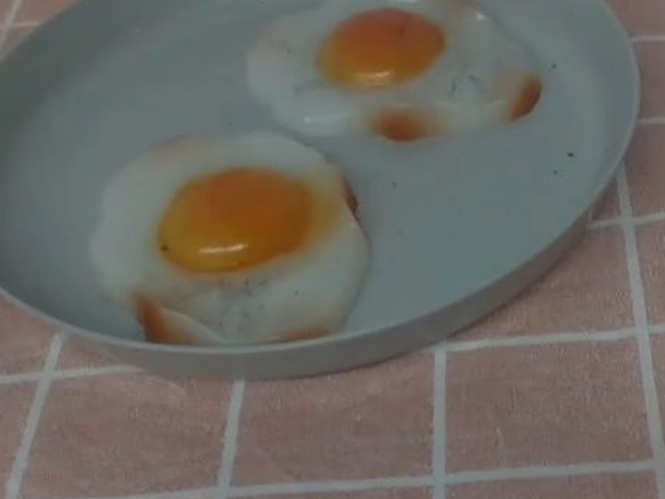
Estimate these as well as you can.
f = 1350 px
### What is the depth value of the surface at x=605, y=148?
Somewhere near 357 mm.

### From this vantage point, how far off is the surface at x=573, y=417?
Around 297 mm.

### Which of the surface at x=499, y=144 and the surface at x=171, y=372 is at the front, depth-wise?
The surface at x=171, y=372 is nearer.

